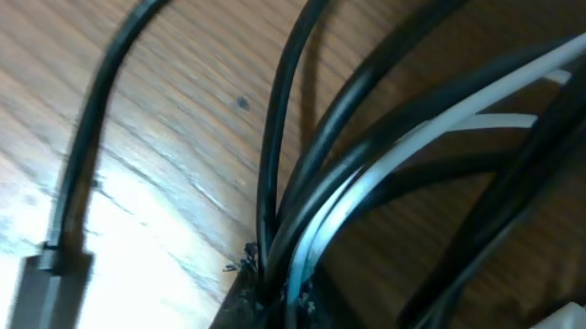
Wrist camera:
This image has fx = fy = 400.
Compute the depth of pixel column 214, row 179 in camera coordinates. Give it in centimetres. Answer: 11.8
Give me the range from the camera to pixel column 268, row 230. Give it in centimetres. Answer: 10.7
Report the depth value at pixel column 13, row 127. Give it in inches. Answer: 4.4
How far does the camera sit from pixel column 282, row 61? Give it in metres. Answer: 0.115
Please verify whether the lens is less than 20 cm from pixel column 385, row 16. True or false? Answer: True
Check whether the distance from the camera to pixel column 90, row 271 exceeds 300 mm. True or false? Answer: False
